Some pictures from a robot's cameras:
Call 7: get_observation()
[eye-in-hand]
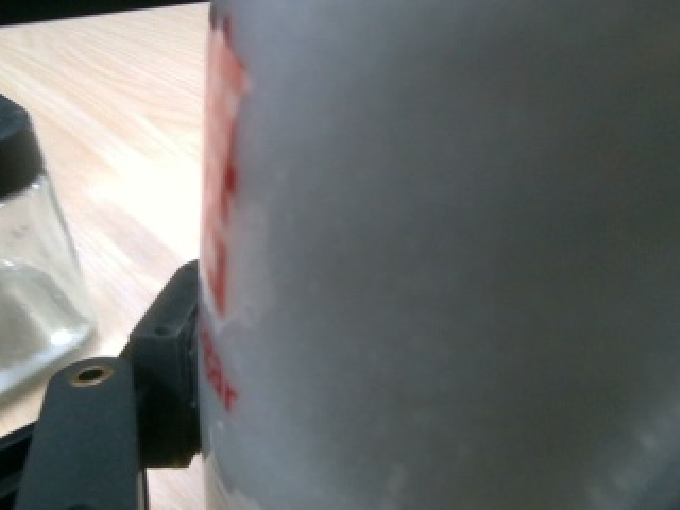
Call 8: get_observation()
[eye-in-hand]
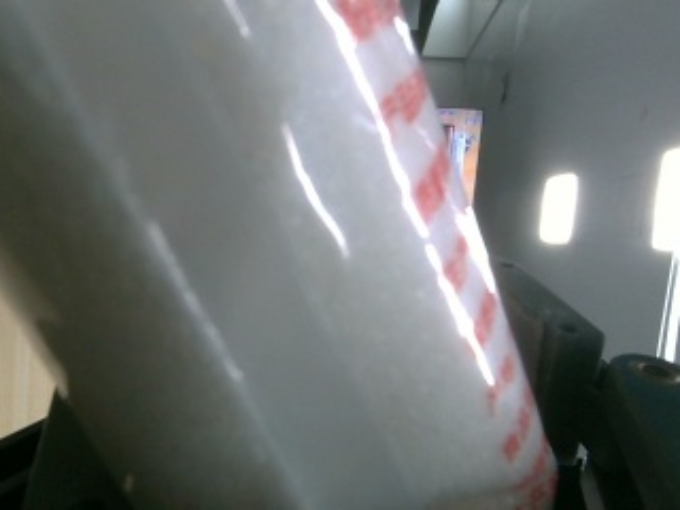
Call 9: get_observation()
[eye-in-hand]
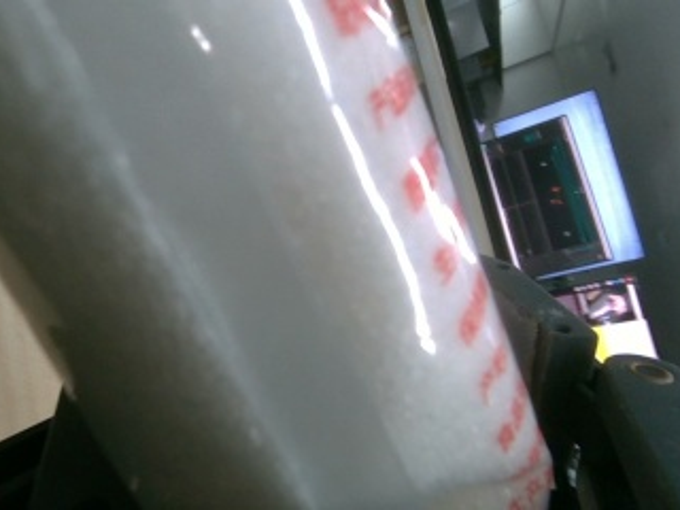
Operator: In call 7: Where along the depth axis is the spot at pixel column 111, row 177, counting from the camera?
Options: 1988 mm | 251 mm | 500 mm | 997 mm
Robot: 251 mm
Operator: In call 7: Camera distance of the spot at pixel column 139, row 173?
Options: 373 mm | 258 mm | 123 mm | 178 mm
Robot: 258 mm
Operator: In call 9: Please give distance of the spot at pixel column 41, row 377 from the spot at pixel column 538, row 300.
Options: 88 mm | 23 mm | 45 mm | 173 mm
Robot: 173 mm
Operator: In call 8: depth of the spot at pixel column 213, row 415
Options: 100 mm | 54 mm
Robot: 54 mm
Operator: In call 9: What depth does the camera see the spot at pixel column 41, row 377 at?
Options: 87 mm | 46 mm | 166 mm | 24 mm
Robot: 166 mm
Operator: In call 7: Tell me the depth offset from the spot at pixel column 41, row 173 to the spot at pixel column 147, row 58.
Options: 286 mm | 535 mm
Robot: 286 mm
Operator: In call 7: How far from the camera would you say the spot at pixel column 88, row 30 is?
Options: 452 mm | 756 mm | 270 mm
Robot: 452 mm
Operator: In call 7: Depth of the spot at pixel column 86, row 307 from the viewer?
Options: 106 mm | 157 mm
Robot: 157 mm
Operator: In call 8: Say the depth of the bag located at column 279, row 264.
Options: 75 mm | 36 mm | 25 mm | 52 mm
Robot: 52 mm
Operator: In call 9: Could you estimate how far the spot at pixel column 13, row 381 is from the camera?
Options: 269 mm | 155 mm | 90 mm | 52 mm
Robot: 155 mm
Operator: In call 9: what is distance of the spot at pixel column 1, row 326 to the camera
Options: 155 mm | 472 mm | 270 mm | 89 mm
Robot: 155 mm
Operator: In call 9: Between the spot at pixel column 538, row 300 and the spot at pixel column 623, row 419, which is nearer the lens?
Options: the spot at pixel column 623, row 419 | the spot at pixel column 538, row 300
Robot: the spot at pixel column 623, row 419
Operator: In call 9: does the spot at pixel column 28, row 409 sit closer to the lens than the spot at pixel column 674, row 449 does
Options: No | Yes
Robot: No
